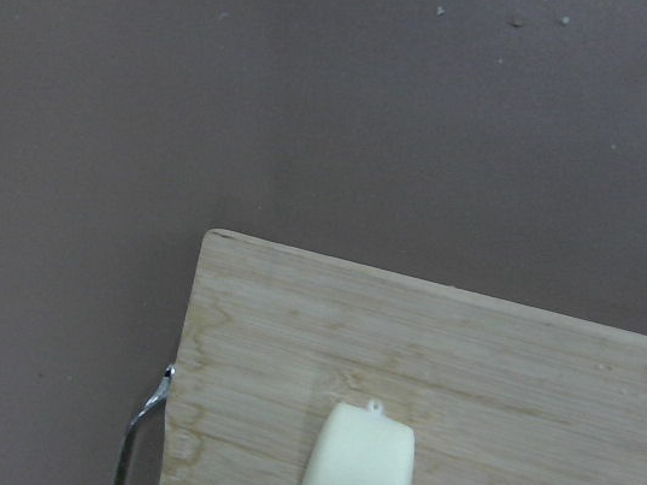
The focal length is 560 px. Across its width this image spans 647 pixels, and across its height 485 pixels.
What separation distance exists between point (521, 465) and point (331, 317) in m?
0.09

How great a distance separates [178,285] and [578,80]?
0.655 ft

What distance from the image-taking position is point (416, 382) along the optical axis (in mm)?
219

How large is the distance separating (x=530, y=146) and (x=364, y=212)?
0.08m

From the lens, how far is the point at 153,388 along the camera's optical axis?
10.52 inches

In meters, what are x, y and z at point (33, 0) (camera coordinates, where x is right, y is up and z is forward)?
(-0.143, 0.120, 0.279)

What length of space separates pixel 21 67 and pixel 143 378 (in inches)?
6.52

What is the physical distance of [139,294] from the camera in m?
0.27

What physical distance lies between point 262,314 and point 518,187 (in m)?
0.12

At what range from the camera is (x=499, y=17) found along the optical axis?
9.43 inches

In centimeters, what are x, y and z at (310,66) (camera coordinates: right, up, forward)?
(-0.6, 8.0, 25.4)

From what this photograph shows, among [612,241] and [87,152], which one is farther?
[87,152]

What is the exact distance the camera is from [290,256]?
0.757 ft

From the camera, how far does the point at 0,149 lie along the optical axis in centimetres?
28.2

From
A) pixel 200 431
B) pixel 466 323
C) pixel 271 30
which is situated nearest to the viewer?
pixel 466 323

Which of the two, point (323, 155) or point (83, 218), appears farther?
point (83, 218)

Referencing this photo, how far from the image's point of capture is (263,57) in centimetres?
25.8

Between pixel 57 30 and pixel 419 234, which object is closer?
pixel 419 234

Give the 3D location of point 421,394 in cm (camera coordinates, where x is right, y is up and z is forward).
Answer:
(3.9, -6.0, 21.9)

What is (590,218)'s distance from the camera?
233 millimetres

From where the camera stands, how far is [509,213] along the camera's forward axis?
239 millimetres

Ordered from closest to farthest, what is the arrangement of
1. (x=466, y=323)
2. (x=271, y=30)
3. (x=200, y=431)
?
1. (x=466, y=323)
2. (x=200, y=431)
3. (x=271, y=30)

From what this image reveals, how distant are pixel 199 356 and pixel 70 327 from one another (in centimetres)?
8.1
